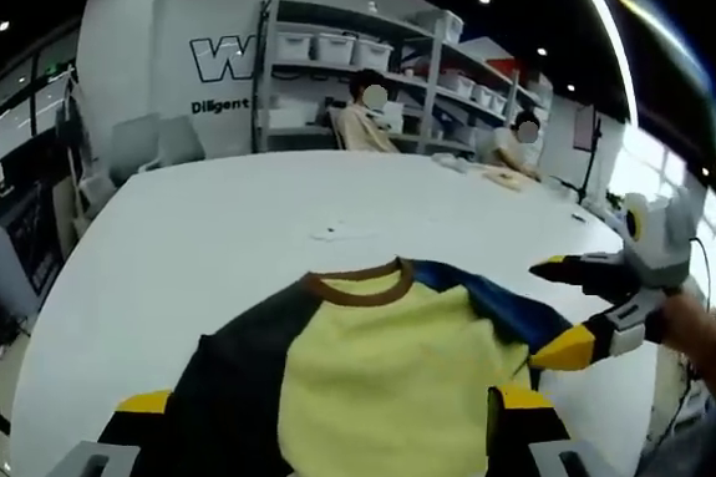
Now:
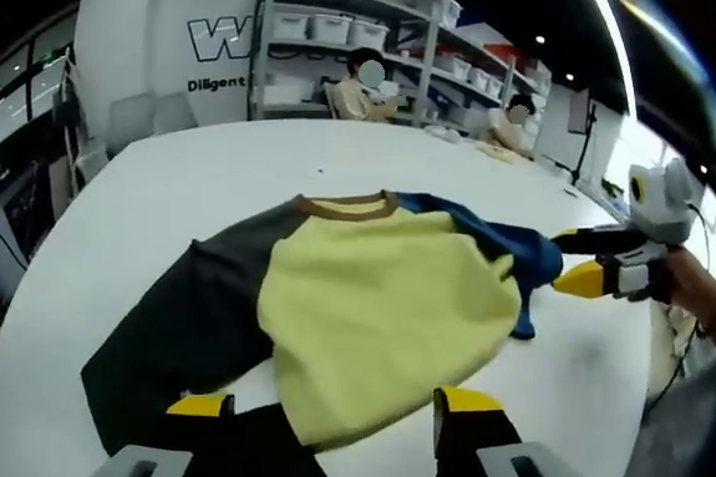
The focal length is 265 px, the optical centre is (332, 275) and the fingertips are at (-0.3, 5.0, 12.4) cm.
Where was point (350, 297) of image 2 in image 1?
[366, 408]
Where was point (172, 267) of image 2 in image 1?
[184, 373]
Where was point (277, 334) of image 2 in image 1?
[296, 462]
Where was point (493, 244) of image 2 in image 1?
[510, 331]
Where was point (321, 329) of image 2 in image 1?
[338, 449]
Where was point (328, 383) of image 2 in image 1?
out of view
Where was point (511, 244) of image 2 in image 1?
[527, 331]
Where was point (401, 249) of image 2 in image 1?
[418, 343]
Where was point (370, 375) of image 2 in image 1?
out of view
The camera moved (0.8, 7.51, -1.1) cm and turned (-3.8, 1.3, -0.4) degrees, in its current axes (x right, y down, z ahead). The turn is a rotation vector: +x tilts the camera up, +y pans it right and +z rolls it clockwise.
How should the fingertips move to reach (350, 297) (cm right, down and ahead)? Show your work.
In image 1: (366, 408)
Lens distortion: too large to triangulate
Depth by eye ≈ 20.6 cm
Right of the camera = (x − centre x) × depth / focal length = (350 − 332) × 20.6 / 265 = 1.4 cm
Down from the camera = (y − centre y) × depth / focal length = (297 − 275) × 20.6 / 265 = 1.7 cm
Offset = (right, down, depth) − fingertips = (1.4, 1.7, 20.6) − (-0.3, 5.0, 12.4) = (1.7, -3.3, 8.2) cm
Is that point where the fingertips would close? no
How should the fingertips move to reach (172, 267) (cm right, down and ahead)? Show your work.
In image 1: (184, 373)
Lens distortion: too large to triangulate
Depth by eye ≈ 19.4 cm
Right of the camera ≈ -13.5 cm
Down from the camera ≈ -0.7 cm
Offset = (right, down, depth) − fingertips = (-13.5, -0.7, 19.4) − (-0.3, 5.0, 12.4) = (-13.2, -5.7, 7.0) cm
Is that point where the fingertips would close? no
